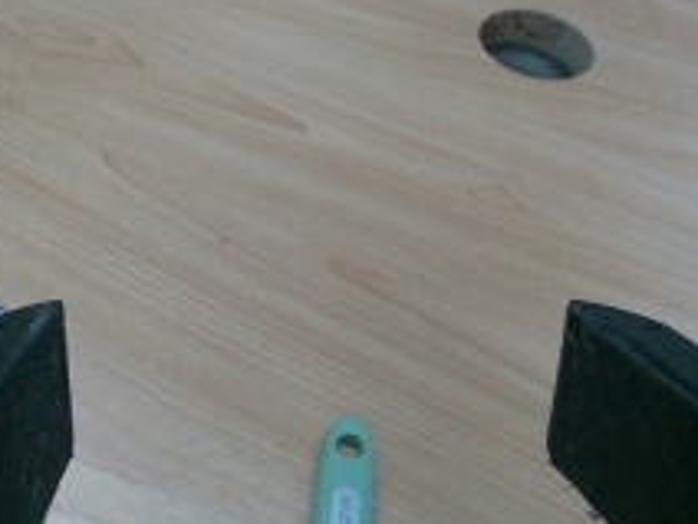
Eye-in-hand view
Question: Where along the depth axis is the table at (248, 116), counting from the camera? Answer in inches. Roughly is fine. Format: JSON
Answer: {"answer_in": 11}

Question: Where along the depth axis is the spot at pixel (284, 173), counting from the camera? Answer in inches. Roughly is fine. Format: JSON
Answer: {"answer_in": 10}

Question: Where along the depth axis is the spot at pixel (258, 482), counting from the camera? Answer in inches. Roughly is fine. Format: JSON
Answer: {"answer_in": 7}

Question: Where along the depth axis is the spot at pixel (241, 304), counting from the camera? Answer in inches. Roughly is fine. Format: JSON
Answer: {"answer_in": 9}

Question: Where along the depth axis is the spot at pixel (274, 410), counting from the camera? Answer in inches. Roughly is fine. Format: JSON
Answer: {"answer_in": 8}

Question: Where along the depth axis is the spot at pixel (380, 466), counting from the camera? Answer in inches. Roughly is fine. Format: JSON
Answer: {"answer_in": 8}

